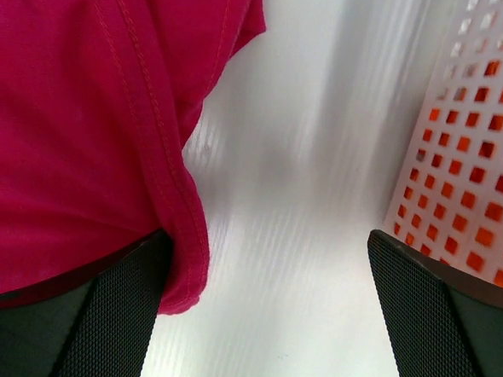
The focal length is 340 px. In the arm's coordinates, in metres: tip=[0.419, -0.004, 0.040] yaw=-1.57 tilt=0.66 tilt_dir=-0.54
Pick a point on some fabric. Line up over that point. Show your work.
Fabric: at (108, 73)
Where the gripper would land: (250, 215)
Error right in the image ≈ -0.057 m
Error up in the image ≈ 0.068 m
Image right, in the arm's axes = (cos(yaw), sin(yaw)) = (cos(-1.57), sin(-1.57)) = (0.001, -1.000)
Image up, in the arm's axes = (-sin(yaw), cos(yaw)) = (1.000, 0.001)
Move = error right × image right + error up × image up = -0.057 × (0.001, -1.000) + 0.068 × (1.000, 0.001) = (0.068, 0.057) m
New position = tip + move = (0.419, -0.004) + (0.068, 0.057) = (0.487, 0.053) m
Length of the move = √(0.068² + 0.057²) = 0.089 m
Lined up to begin with (within 0.02 m)? 0.089 ≥ 0.02, so no
